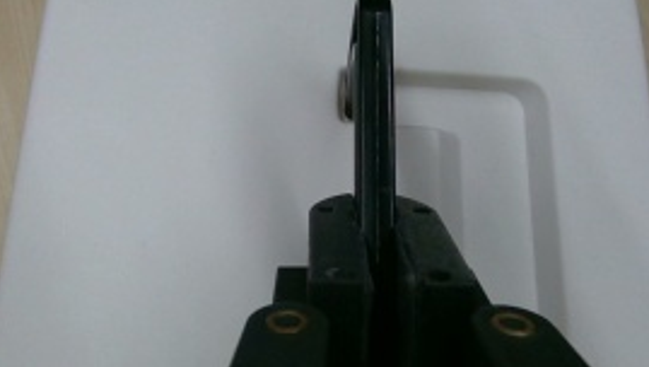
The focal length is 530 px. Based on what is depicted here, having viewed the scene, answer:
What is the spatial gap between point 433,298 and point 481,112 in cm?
10.3

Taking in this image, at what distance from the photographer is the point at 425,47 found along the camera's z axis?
0.537 ft

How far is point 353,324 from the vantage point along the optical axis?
0.249 feet

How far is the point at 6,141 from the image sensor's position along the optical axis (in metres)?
0.29

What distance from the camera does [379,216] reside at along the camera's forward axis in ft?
0.31

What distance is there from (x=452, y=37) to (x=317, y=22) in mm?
42

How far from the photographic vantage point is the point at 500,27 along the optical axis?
6.49 inches

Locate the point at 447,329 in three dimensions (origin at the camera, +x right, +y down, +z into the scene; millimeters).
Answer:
(18, 21, 75)

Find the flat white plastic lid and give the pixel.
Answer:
(167, 150)

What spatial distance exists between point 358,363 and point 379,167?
0.04 m

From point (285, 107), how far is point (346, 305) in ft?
0.29

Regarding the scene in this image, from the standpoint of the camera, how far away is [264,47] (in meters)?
0.16

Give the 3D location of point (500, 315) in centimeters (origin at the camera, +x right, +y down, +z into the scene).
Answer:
(2.4, 1.8, 7.2)

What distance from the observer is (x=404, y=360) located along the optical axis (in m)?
0.08

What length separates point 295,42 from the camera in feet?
0.52
